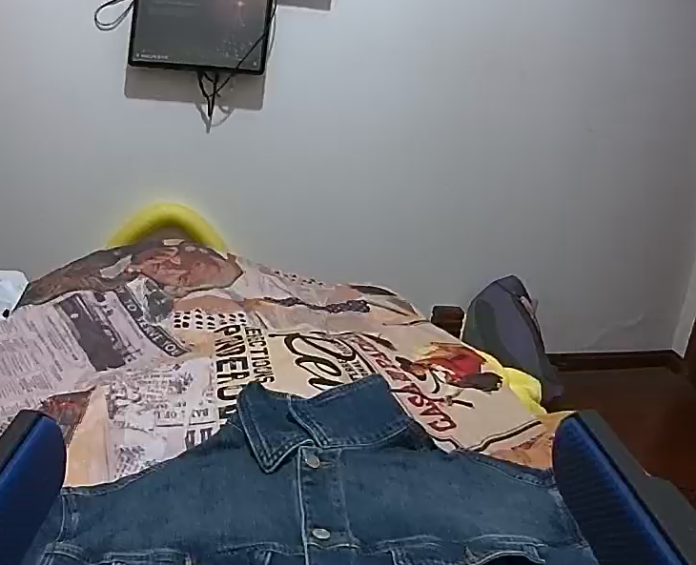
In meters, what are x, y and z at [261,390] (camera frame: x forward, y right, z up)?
(0.637, -0.094, -0.120)

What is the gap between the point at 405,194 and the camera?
75.01 inches

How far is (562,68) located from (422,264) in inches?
33.90

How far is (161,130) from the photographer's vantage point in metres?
1.678

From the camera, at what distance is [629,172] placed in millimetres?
2070

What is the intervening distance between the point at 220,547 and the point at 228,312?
0.520m

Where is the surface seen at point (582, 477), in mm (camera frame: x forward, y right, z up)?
(102, 45, -38)

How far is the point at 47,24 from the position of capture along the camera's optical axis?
1.488 m

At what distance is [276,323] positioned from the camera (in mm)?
956

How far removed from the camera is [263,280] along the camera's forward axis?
106.9cm

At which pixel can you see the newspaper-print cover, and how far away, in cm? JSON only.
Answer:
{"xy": [155, 370], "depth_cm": 75.0}

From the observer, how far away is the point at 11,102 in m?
1.540

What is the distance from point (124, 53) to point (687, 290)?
7.995 ft

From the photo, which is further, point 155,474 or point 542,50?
point 542,50

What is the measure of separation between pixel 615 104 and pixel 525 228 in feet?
1.955

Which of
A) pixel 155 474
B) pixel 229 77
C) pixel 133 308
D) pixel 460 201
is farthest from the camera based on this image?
pixel 460 201

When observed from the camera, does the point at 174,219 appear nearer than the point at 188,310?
No

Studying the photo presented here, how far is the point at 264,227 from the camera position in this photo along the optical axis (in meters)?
1.844
